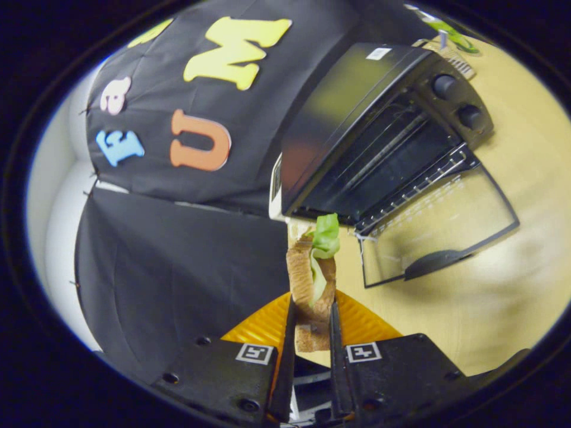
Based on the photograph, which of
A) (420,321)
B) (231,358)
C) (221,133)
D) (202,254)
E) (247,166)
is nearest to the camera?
(231,358)

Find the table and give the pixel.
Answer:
(533,197)

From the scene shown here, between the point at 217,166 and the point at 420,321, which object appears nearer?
the point at 420,321

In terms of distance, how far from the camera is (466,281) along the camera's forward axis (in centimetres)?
15.8

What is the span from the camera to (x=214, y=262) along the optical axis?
925mm

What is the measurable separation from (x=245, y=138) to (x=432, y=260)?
27.37 inches

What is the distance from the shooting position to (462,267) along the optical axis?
17.2 centimetres

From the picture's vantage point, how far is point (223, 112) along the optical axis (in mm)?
576

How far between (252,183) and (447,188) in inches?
29.28

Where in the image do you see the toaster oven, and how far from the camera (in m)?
[378,130], 0.169 m

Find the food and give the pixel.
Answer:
[313,279]

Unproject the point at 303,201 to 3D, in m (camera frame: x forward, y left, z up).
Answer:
(0.285, -0.026, 0.021)

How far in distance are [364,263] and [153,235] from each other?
1.01m

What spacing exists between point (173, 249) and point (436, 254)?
41.71 inches

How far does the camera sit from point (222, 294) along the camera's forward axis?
2.912 ft

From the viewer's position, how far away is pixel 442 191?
226mm

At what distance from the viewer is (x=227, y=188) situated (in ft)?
2.92

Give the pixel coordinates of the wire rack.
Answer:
[416,188]

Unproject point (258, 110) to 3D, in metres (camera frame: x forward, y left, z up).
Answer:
(0.561, 0.102, 0.392)

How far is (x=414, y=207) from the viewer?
275 millimetres

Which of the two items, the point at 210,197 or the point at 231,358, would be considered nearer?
the point at 231,358
